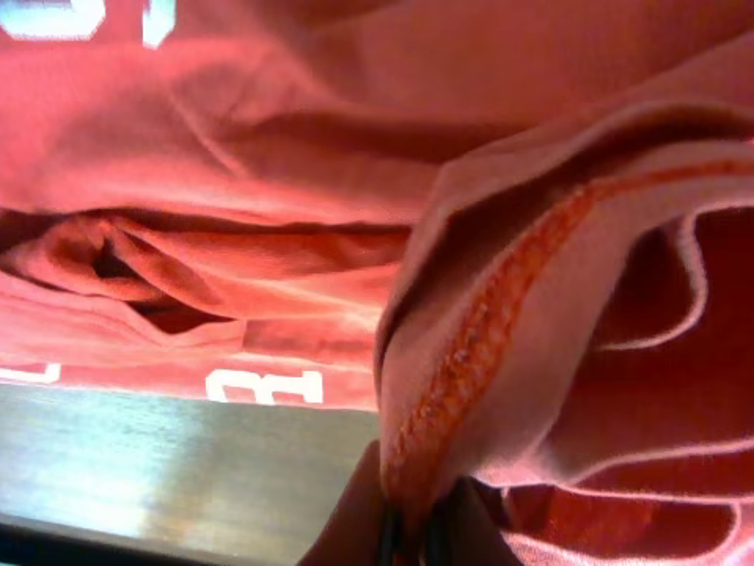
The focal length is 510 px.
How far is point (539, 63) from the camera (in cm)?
12.2
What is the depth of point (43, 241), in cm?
15.1
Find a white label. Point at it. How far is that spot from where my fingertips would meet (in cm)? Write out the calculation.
Where the fingertips would meet: at (407, 468), depth ≈ 9.5 cm
White label: at (303, 385), depth ≈ 21.2 cm
Ahead = object depth - fingertip depth = 21.2 - 9.5 = 11.7 cm
Right of the fingertips ≈ -4.3 cm
Down from the fingertips ≈ 0.9 cm
Straight-line distance = √(ahead² + right² + down²) = √(11.7² + (-4.3)² + 0.9²) = 12.5 cm
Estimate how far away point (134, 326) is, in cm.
17.0
